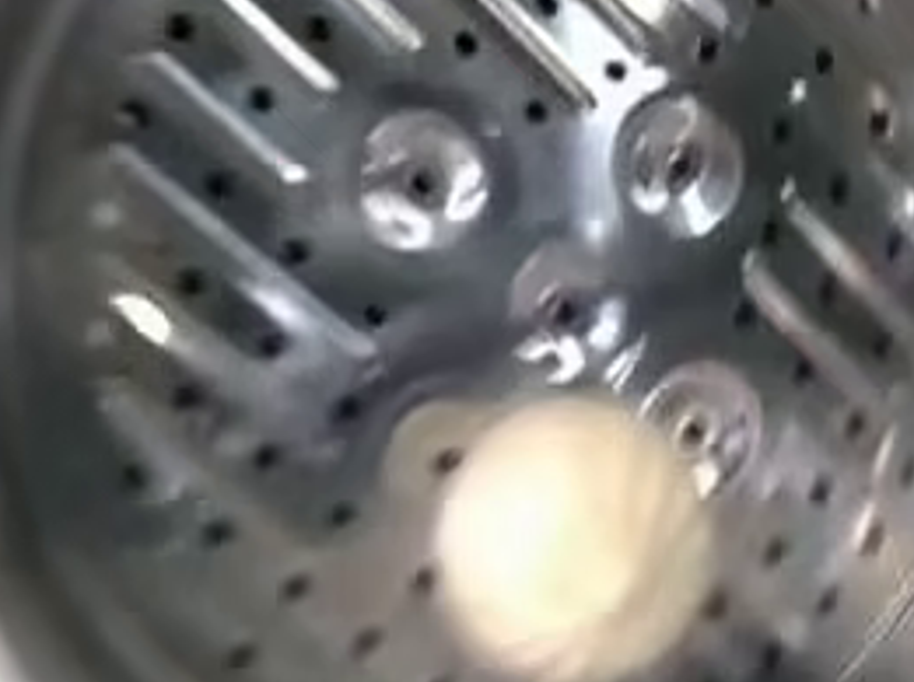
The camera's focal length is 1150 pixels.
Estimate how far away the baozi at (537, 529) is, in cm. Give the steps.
Physical size ≈ 7.4 cm
Endpoints: (439, 488), (697, 597)
Size in pixels = √((697 - 439)² + (597 - 488)²) = 280 px
Depth = focal length · physical size / size in pixels = 1150 · 7.4 / 280 = 30.4 cm
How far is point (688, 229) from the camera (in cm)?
32.2
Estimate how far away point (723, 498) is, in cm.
33.7
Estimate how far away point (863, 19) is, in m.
0.328
